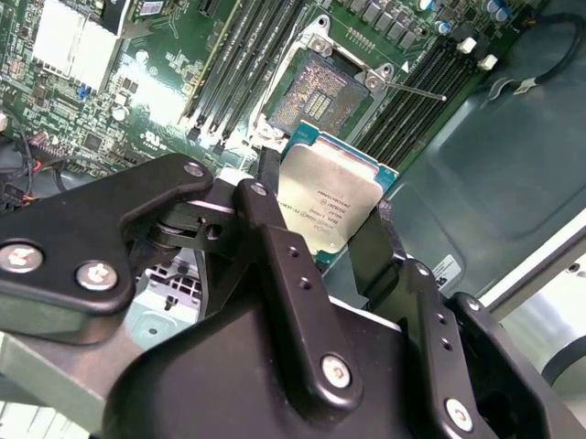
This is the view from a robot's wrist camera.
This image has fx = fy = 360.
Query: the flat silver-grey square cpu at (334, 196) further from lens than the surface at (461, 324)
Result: Yes
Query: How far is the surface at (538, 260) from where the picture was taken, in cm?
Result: 15.6cm.
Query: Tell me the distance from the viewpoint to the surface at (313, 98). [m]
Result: Somewhere near 0.262m.
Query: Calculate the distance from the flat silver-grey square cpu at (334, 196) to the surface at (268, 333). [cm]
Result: Straight line: 8.2cm.
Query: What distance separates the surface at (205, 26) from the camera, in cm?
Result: The depth is 23.8cm.
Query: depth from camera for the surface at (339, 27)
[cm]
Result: Around 24.0cm.
